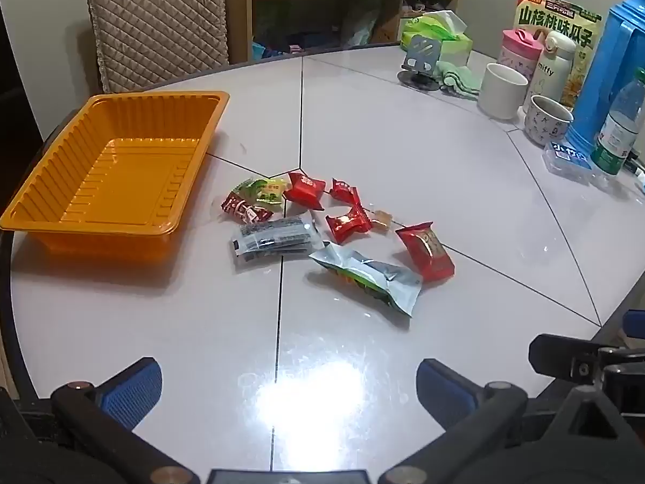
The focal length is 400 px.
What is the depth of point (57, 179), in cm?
43.6
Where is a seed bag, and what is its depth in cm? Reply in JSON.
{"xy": [553, 15], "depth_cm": 59.1}
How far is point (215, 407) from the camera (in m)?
0.317
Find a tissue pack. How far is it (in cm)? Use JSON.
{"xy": [439, 32], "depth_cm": 71.3}
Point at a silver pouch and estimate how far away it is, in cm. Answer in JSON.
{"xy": [366, 276], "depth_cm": 37.5}
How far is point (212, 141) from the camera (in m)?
0.548
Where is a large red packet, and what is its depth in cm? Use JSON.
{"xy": [426, 251], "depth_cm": 38.8}
